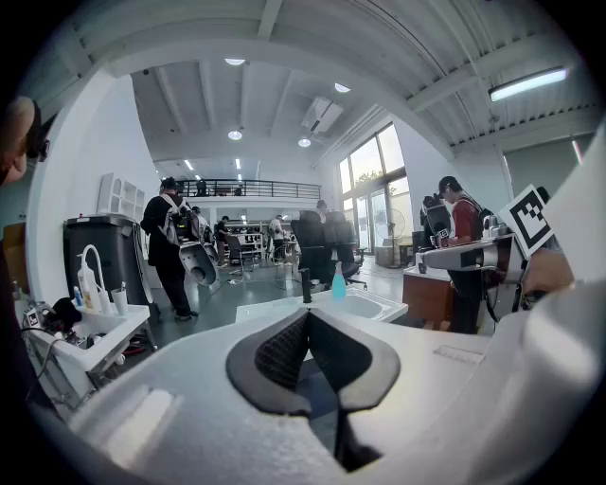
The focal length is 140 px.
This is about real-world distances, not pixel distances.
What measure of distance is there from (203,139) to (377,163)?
703.3 centimetres

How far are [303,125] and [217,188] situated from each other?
4.431m

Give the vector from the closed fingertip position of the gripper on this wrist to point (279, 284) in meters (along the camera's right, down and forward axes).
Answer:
(-0.467, 0.776, 2.401)

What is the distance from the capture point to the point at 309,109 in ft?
12.925

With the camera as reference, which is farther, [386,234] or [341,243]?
[386,234]

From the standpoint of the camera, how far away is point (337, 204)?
6.109m

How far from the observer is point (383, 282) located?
2281 millimetres

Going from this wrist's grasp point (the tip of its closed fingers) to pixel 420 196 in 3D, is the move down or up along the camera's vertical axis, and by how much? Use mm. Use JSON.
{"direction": "up", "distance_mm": 1096}

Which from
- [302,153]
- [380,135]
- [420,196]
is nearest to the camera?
[420,196]

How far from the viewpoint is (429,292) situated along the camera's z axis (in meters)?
0.875

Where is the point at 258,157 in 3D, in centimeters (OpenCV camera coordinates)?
(-212.5, -368.8, 579.2)

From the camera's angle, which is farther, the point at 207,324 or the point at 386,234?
the point at 386,234

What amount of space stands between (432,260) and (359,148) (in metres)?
6.480

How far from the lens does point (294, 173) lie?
6.591 m

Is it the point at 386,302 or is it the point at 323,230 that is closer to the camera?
the point at 386,302

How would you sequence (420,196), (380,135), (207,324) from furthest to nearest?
(380,135), (420,196), (207,324)

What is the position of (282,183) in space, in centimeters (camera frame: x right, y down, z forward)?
(-104.4, -260.9, 637.2)

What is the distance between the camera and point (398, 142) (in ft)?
11.474

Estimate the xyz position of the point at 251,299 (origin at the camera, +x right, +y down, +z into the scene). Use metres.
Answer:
(-0.754, 0.855, 1.854)

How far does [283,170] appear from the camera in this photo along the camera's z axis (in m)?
6.402

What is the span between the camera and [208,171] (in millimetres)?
5878

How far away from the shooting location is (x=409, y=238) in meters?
3.686

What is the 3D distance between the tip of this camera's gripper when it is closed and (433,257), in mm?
189

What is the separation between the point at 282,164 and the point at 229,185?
8.614 feet

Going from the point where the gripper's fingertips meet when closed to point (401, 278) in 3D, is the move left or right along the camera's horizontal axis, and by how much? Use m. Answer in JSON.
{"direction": "right", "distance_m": 1.847}

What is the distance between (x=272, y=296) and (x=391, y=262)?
3.090 m

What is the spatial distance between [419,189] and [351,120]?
367.2cm
